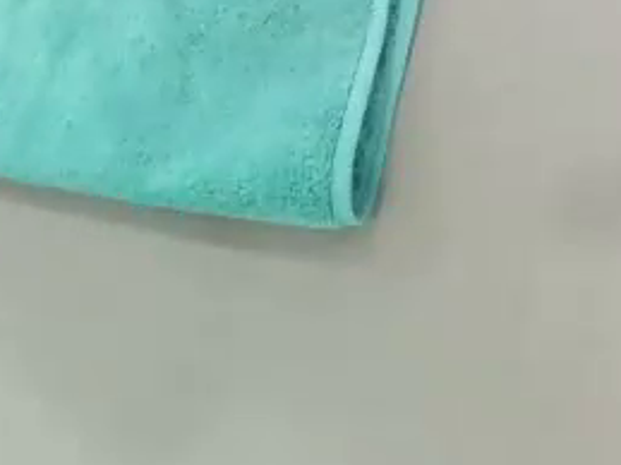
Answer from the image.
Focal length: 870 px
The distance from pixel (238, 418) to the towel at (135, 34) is 18.9 centimetres.
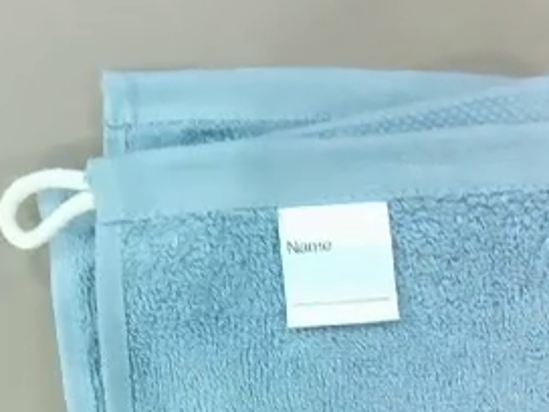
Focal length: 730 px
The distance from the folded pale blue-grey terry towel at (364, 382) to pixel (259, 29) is 11.1 centimetres.
